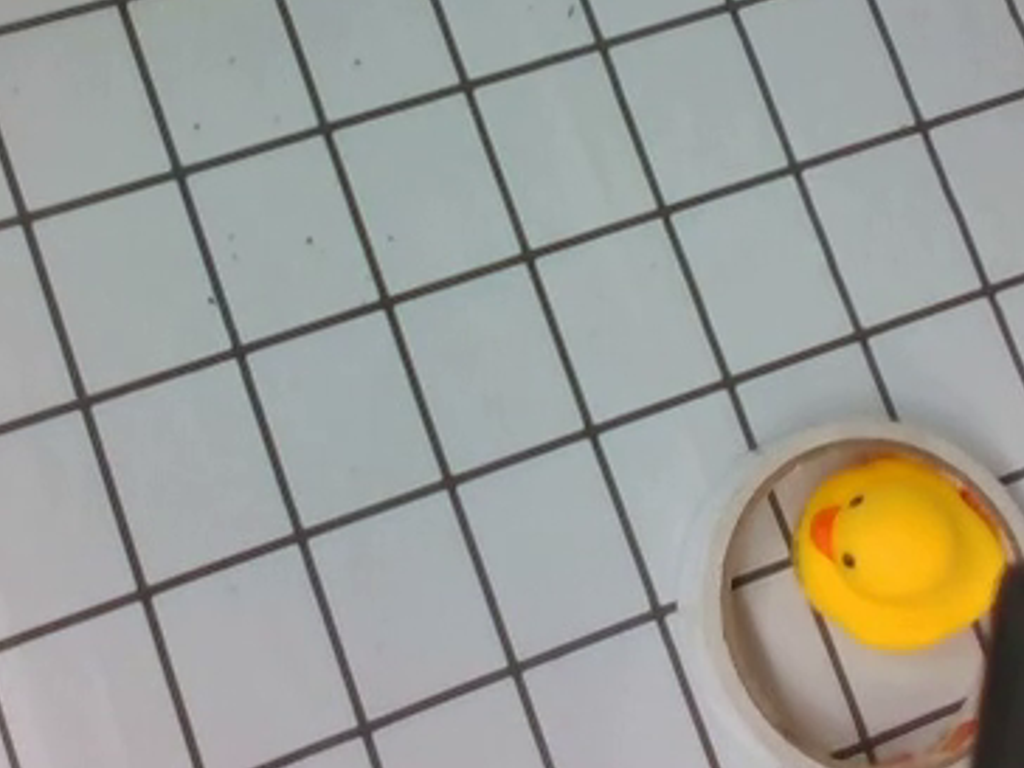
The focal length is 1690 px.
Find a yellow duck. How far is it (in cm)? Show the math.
Position in the image: (896, 549)
Edges: (844, 635), (951, 475)
Apparent size = √((951 − 844)² + (635 − 475)²) = 192 px
Actual size ≈ 4.9 cm
Distance = focal length × actual size ÷ apparent size = 1690 × 4.9 ÷ 192 = 43.1 cm
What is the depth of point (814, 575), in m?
0.424
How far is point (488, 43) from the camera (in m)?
0.458
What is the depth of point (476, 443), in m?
0.433
